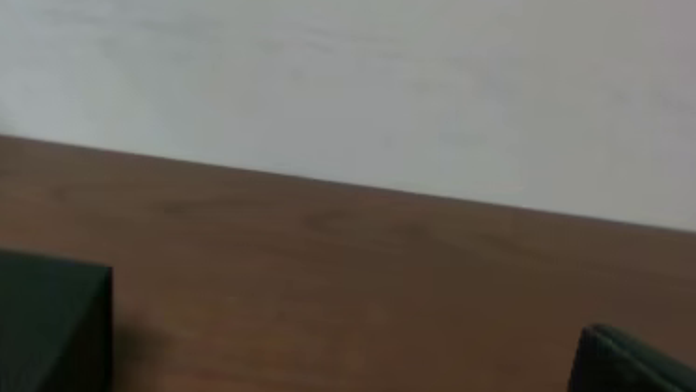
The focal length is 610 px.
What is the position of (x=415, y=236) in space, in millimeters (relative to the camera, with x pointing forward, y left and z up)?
(572, -60, -36)

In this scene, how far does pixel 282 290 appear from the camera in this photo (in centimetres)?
46.4

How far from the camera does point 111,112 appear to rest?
596 mm

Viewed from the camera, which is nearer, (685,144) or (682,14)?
(682,14)

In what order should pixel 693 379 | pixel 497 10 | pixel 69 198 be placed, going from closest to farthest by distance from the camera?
pixel 693 379
pixel 69 198
pixel 497 10

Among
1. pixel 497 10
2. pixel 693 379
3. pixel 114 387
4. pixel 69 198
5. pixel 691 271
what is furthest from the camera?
pixel 691 271

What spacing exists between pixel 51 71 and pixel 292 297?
34.7cm

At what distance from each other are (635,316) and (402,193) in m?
0.24

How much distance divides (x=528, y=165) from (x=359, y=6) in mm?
233

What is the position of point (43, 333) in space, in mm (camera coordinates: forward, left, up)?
(265, 138, -63)

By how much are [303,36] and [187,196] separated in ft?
0.61

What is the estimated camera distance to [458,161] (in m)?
0.62

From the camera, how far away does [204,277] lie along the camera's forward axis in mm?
460

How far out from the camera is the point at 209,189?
1.913ft

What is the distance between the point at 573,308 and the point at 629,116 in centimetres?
21.2

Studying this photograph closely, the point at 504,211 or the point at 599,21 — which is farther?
the point at 504,211

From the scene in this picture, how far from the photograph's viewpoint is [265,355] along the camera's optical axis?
39.9 centimetres

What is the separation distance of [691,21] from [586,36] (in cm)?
8.9

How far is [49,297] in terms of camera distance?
285 mm

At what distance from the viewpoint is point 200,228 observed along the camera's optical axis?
0.52 meters

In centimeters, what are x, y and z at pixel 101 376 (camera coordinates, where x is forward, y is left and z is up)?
(33.0, 13.7, -10.0)

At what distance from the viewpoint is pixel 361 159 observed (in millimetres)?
622

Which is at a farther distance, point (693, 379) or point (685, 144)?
point (685, 144)
